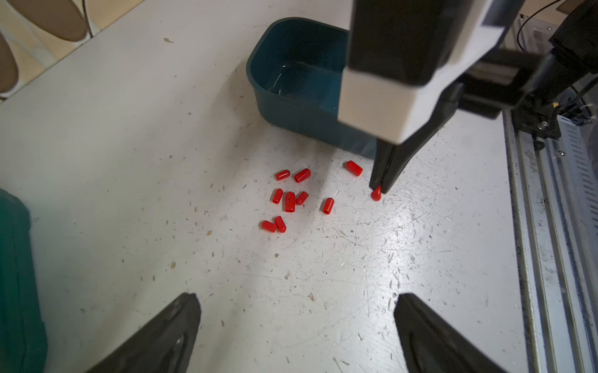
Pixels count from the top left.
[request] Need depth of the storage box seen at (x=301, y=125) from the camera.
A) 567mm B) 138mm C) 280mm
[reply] C
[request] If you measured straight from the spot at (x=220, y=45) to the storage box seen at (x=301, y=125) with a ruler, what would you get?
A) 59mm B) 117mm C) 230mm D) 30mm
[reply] C
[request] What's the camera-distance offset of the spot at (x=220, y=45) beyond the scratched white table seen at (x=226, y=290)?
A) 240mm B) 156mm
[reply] B
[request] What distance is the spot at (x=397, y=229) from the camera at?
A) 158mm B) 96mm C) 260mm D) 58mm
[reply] C
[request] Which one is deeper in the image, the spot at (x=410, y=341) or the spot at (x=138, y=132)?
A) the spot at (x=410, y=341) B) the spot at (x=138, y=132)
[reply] B
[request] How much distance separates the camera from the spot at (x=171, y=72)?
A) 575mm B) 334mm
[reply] B
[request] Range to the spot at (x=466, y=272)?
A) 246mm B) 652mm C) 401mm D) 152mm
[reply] A
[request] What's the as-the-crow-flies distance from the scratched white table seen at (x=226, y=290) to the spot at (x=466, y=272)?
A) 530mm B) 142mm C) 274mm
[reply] C
